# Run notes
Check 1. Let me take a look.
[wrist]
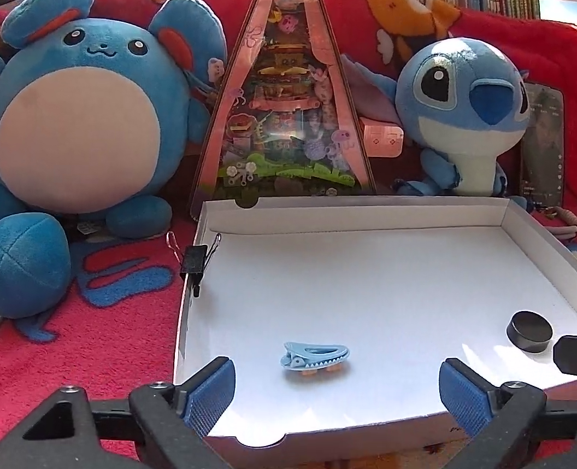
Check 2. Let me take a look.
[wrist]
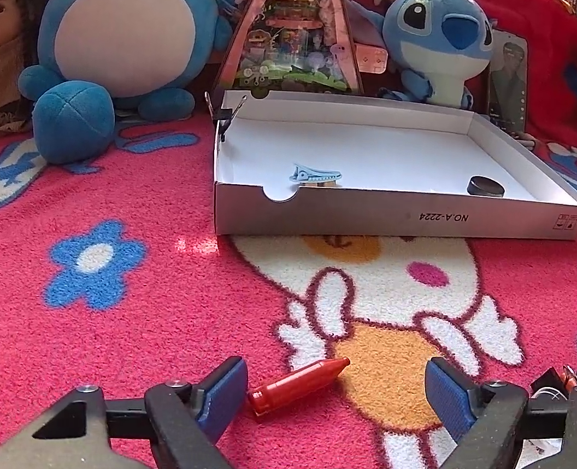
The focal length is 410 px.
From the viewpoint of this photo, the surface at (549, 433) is 7.7 centimeters away.
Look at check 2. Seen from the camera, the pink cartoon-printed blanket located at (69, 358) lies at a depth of 16.2 centimeters.
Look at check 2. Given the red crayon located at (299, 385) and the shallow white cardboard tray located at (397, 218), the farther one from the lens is the shallow white cardboard tray.
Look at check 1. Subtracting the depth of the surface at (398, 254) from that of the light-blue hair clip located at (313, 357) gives -11.4 centimeters.
